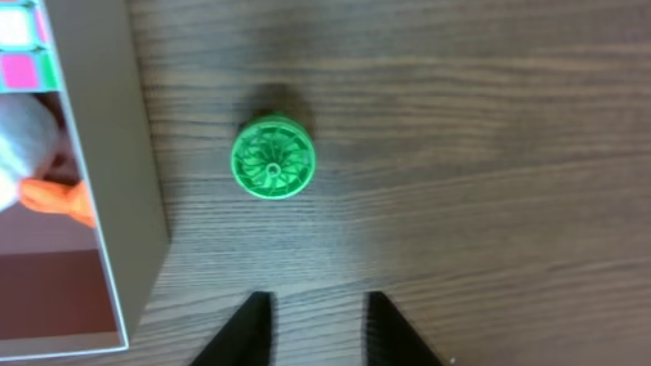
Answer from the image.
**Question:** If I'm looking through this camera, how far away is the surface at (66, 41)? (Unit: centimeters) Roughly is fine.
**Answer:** Its depth is about 16cm.

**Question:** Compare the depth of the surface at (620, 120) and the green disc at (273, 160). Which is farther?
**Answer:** Probably the surface at (620, 120).

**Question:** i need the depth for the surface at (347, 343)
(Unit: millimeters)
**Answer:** Somewhere near 347mm.

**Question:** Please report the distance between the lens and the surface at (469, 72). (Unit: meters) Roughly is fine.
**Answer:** Depth: 0.26m.

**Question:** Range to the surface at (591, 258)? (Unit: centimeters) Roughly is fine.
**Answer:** The camera is 33cm from the surface at (591, 258).

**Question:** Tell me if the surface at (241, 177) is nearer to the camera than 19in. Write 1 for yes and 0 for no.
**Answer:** 1

